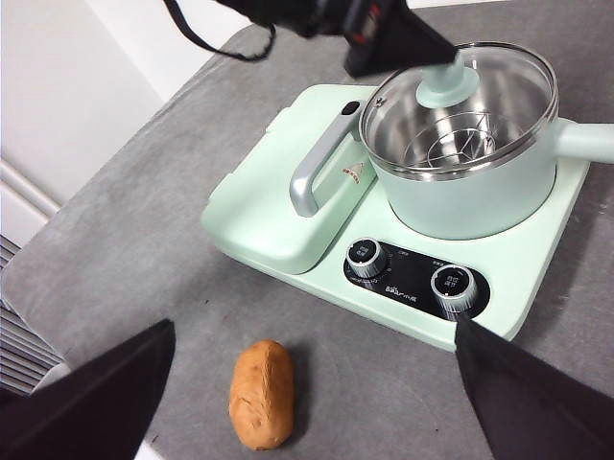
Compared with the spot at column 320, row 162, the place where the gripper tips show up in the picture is lower.
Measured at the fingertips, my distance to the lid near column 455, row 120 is 12 inches.
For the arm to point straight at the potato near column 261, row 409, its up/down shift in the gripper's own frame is 8 inches down.
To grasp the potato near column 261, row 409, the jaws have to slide left.
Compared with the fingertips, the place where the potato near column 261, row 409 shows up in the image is lower.
